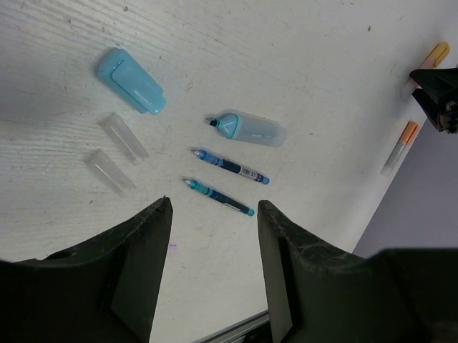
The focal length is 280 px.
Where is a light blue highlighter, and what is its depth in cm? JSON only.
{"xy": [247, 130], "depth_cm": 26.5}
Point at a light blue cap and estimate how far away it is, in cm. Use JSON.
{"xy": [132, 81], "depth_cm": 17.7}
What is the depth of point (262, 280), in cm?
46.6
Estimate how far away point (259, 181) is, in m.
0.326
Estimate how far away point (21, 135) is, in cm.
16.8
